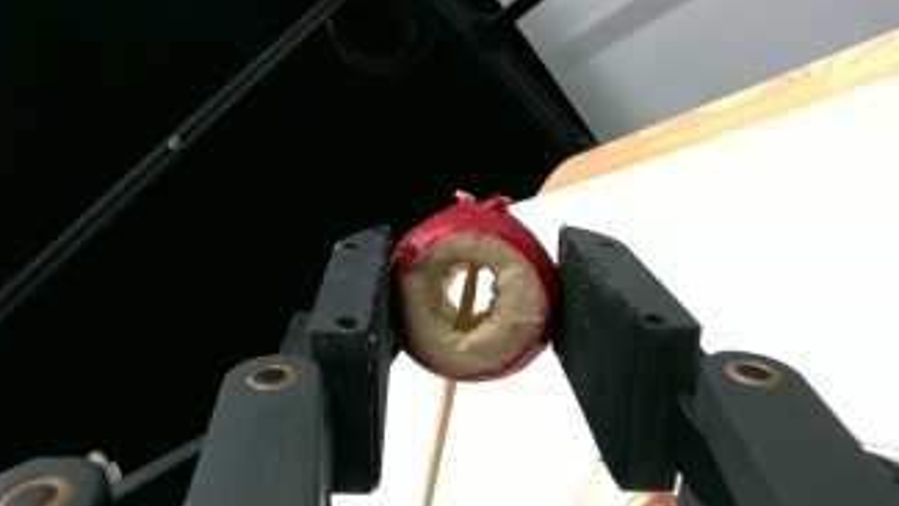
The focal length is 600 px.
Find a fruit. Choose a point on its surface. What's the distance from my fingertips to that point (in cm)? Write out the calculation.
Where the fingertips would meet: at (469, 275), depth ≈ 11.2 cm
Fruit: at (474, 247), depth ≈ 9.6 cm
Ahead = object depth − fingertip depth = 9.6 − 11.2 = -1.6 cm
Right of the fingertips ≈ 0.0 cm
Down from the fingertips ≈ -0.5 cm
Straight-line distance = √(ahead² + right² + down²) = √((-1.6)² + 0.0² + (-0.5)²) = 1.7 cm
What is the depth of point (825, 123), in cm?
34.9
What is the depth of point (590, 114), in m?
1.876
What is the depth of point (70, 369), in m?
1.065
